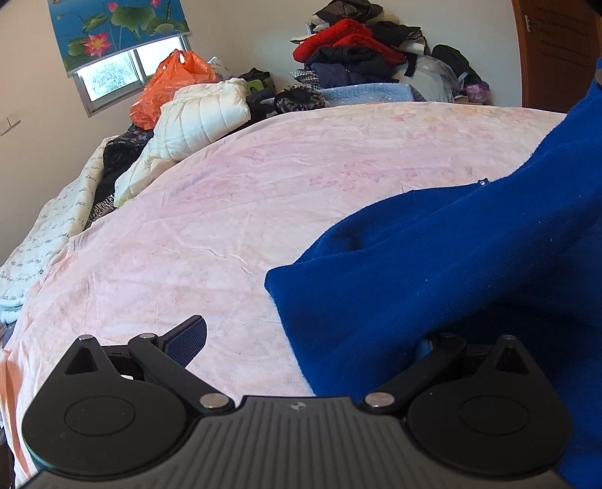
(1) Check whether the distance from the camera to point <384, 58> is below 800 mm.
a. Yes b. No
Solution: b
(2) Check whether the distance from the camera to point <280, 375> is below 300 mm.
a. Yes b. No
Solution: a
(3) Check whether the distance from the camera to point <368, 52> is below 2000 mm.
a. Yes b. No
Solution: a
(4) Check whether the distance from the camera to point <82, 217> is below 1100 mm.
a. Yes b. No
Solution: a
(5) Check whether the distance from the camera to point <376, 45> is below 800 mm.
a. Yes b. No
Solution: b
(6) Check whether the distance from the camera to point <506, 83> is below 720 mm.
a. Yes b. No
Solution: b
